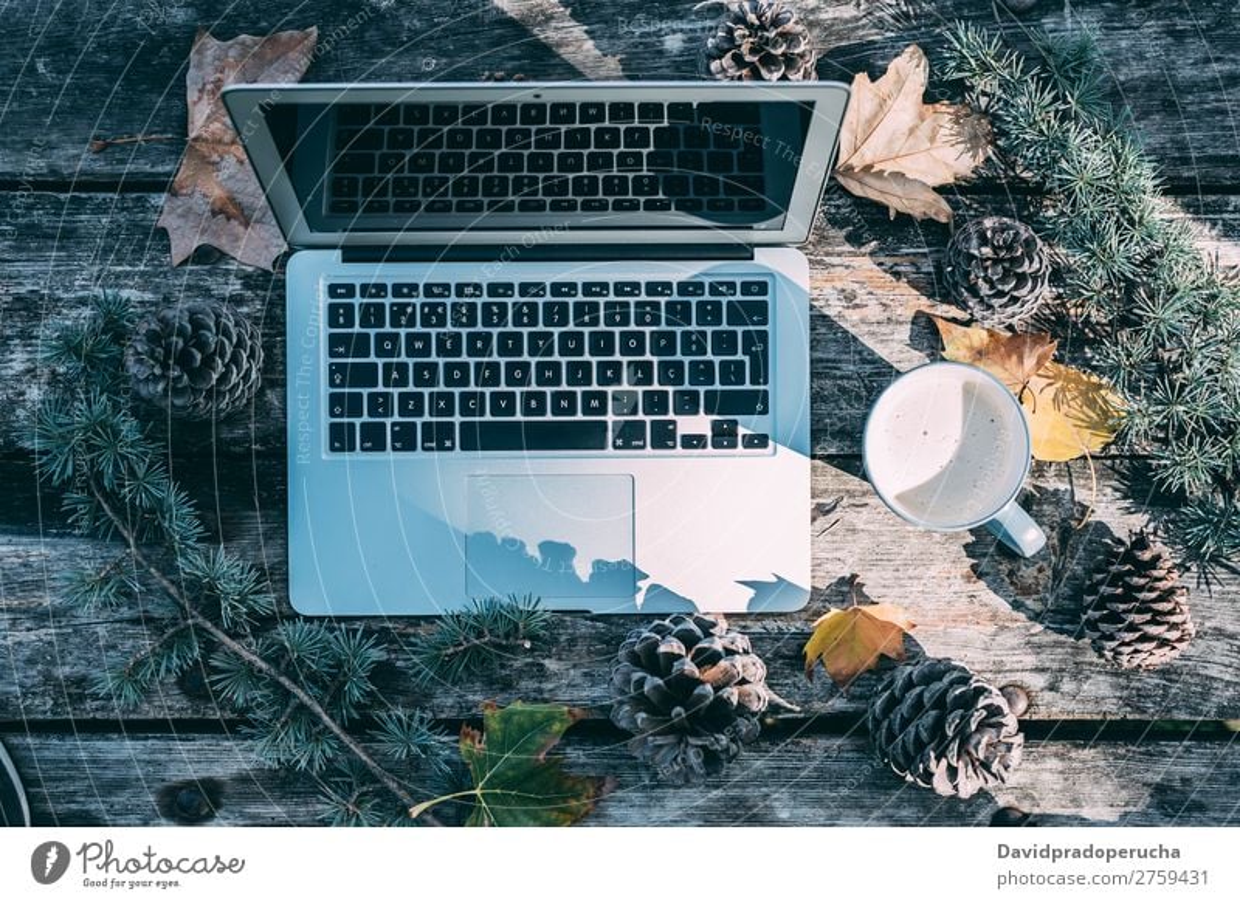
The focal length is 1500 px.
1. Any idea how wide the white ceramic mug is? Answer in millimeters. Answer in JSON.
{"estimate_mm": 101}
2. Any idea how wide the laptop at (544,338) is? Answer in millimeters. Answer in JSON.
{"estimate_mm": 349}
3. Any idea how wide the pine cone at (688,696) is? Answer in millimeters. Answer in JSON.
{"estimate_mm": 94}
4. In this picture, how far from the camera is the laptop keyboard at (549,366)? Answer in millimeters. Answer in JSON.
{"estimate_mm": 901}
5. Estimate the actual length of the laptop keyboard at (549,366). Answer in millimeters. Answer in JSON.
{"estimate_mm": 266}
